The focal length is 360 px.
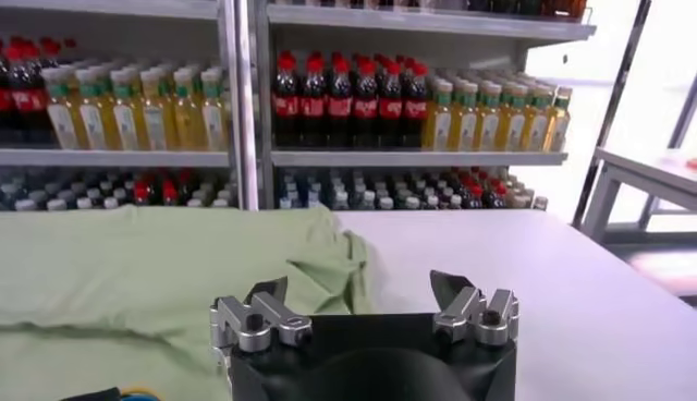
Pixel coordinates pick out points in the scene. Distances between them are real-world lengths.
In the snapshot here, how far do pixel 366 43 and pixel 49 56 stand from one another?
0.901 meters

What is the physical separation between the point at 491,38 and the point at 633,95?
0.976 metres

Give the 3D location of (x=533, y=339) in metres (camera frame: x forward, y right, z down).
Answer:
(0.292, 0.147, 0.109)

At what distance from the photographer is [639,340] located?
0.296 meters

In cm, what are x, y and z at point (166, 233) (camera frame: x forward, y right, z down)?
(40.8, -21.2, 3.2)

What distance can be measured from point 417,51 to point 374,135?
461 mm

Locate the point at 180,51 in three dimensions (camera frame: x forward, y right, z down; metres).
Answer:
(1.179, -0.568, -0.503)

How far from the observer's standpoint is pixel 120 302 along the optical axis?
0.988 ft

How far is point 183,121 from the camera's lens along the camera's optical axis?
0.941 meters

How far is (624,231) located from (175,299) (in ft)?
8.151

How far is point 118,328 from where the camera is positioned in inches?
10.84

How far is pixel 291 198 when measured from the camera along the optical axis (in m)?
1.074

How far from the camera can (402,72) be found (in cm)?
99.5

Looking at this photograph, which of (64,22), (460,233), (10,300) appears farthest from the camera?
(64,22)

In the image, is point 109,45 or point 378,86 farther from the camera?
point 109,45

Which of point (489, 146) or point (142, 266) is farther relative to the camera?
point (489, 146)

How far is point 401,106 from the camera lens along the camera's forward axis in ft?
3.287

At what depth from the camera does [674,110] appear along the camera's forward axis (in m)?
1.797

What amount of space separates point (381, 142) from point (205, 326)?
2.698 feet

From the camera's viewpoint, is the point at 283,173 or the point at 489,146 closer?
the point at 489,146

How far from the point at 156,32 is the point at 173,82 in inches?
12.44

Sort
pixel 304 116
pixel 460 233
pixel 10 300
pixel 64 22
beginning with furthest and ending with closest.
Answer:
pixel 64 22
pixel 304 116
pixel 460 233
pixel 10 300

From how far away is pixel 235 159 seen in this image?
0.884 metres
